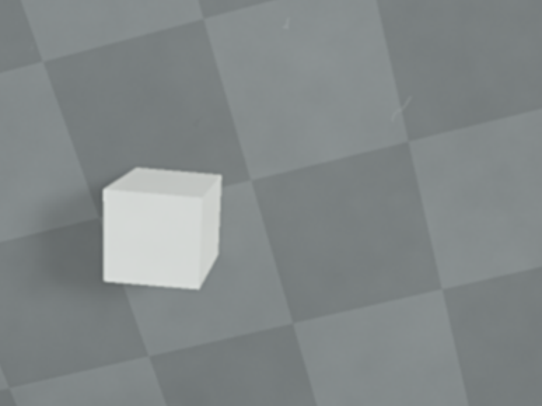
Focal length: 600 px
For this image, determine the depth of the spot at (537, 276). Report lengths in mm. A rough figure will do.
Answer:
176 mm.
I'm wondering how far the cube at pixel (161, 227) is from the spot at (363, 360). Report lengths in mm. A rough figure will do.
Answer:
79 mm.
What's the 3D distance the spot at (101, 234) to the spot at (537, 276) (mm)? A rough figure will do.
Answer:
133 mm.
How far away does the cube at pixel (161, 227) sit from the point where this was shot (mm)? A rough figure will do.
Answer:
158 mm.
380 mm — is the spot at (35, 170) closer than that to the camera?
Answer:
Yes.
